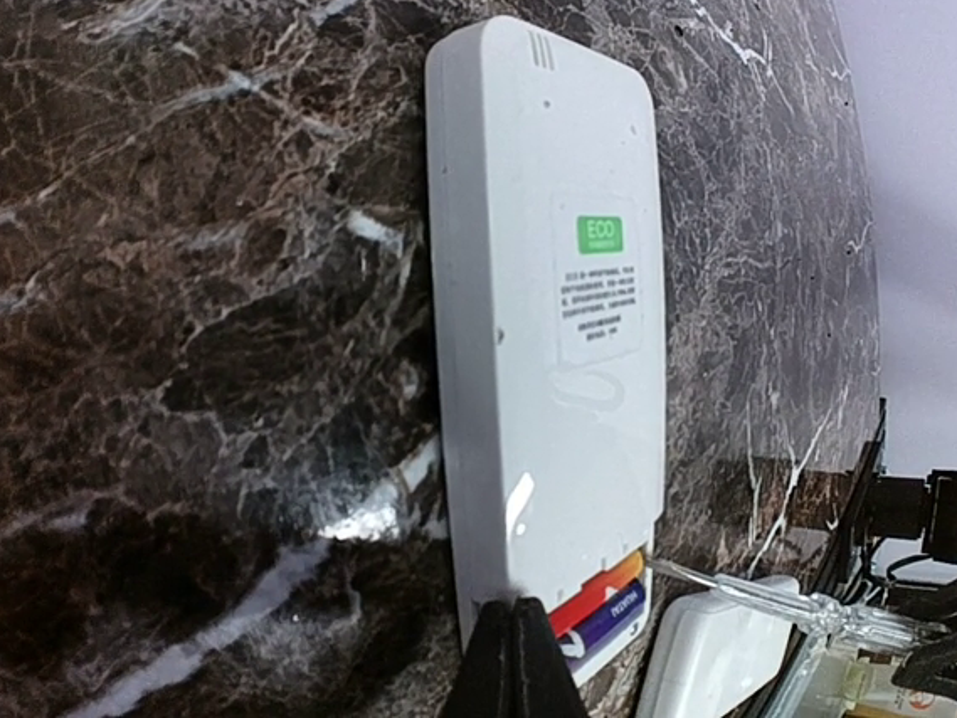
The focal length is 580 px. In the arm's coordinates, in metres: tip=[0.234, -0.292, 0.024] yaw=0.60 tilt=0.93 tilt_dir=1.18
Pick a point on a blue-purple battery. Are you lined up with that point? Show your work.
Blue-purple battery: pixel (624, 604)
Going straight down, the gripper lands at: (457, 599)
Error right in the picture ≈ 0.039 m
Error up in the picture ≈ -0.012 m
Picture right, in the arm's axes = (cos(yaw), sin(yaw)) = (cos(0.60), sin(0.60)) = (0.825, 0.565)
Picture up, in the arm's axes = (-sin(yaw), cos(yaw)) = (-0.565, 0.825)
Move = error right × picture right + error up × picture up = 0.039 × (0.825, 0.565) + (-0.012) × (-0.565, 0.825) = (0.039, 0.012) m
Goal = tip + move = (0.234, -0.292) + (0.039, 0.012) = (0.273, -0.280) m
Distance to move = √(0.039² + 0.012²) = 0.041 m
Lined up (within 0.02 m)? 0.041 ≥ 0.02, so no
